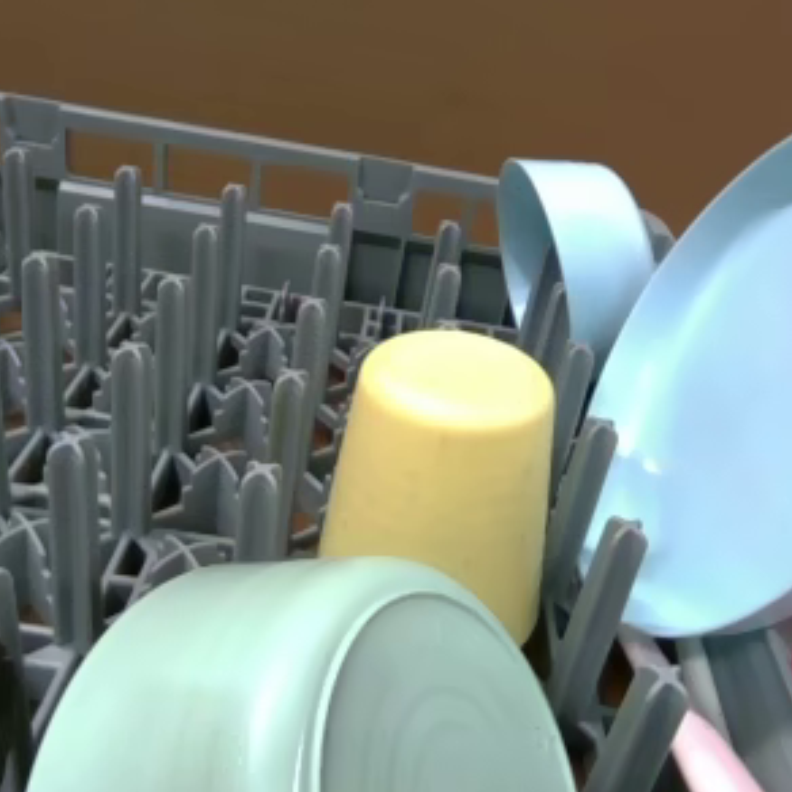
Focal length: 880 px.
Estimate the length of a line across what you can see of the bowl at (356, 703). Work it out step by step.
Real span ≈ 10.1 cm
Edges: (61, 698), (546, 698)
Span in pixels = 546 - 61 = 485 px
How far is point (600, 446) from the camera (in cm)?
29.8
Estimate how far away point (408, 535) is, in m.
0.241
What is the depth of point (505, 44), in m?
0.563
